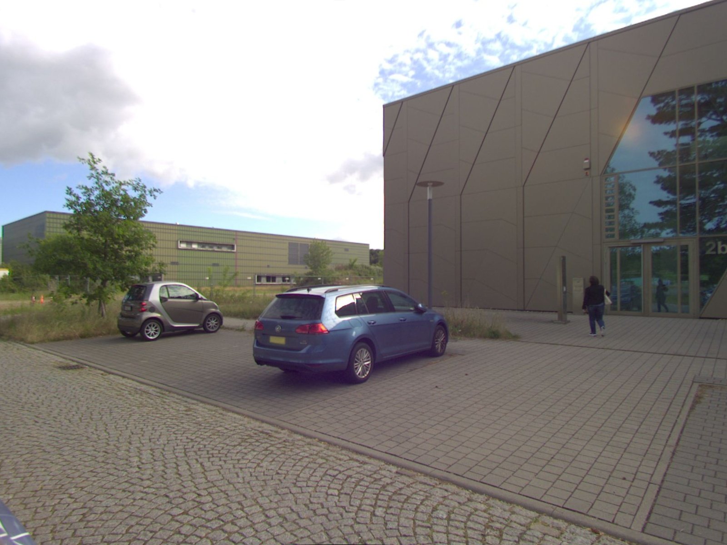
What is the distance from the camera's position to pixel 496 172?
1919 centimetres

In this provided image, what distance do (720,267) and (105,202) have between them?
19908 millimetres

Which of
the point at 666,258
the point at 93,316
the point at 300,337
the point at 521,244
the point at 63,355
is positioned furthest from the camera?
the point at 521,244

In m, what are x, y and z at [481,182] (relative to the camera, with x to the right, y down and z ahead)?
(5.04, -3.74, 19.60)

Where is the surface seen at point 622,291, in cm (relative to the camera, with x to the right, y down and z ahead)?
(905, 65, 1633)

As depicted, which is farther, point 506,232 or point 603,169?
point 506,232

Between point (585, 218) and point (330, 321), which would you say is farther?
point (585, 218)

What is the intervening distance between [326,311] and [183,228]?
7085 cm

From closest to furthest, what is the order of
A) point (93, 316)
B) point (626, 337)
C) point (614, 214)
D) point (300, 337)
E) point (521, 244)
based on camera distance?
point (300, 337)
point (626, 337)
point (93, 316)
point (614, 214)
point (521, 244)

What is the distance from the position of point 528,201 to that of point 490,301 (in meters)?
4.21

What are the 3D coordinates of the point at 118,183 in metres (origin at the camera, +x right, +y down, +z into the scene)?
(-8.34, -2.95, 15.07)

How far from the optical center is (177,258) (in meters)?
70.4

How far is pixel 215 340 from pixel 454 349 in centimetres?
630

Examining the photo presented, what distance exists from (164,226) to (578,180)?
64.7 m

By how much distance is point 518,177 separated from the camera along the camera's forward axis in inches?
731

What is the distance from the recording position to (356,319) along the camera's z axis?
22.6ft

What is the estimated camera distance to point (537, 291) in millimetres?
18017

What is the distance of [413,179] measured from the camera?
2170 centimetres

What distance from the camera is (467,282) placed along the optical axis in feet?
65.3

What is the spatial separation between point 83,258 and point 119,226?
1.94 meters

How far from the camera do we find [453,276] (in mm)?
20324

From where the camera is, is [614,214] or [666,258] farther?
[614,214]

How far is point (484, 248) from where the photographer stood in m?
19.4
